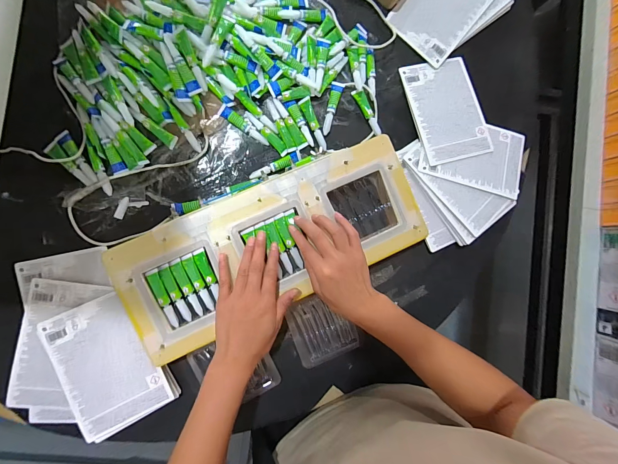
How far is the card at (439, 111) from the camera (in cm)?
48.5
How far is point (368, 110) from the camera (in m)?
0.464
